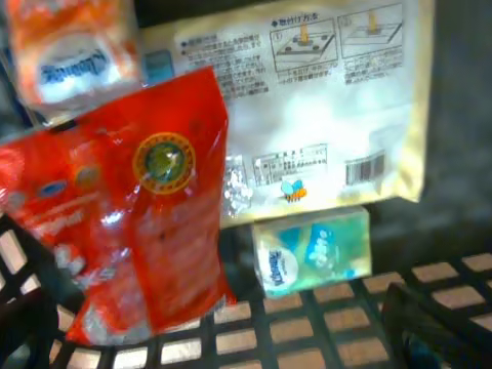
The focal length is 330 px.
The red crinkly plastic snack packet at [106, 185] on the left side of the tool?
Yes
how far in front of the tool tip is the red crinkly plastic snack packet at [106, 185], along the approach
5.2 cm
